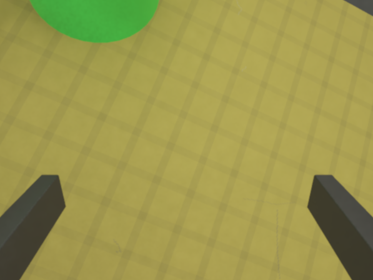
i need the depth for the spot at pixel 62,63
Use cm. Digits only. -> 17.0
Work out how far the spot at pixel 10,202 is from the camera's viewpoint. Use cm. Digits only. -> 15.0
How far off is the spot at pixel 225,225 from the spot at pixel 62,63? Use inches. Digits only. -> 5.6
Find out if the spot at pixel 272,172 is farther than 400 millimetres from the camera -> no
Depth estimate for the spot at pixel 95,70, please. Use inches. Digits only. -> 6.9
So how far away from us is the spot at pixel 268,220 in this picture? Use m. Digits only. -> 0.182
